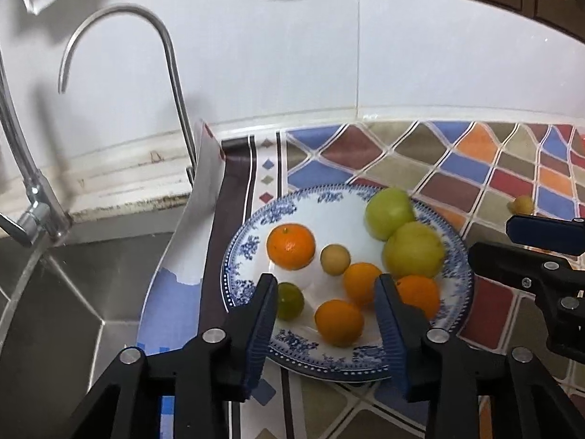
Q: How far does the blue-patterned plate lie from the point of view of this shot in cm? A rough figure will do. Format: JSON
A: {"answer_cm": 31}
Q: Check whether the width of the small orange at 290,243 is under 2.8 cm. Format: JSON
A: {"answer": false}
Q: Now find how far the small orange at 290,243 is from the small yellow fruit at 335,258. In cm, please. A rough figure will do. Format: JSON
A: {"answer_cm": 4}
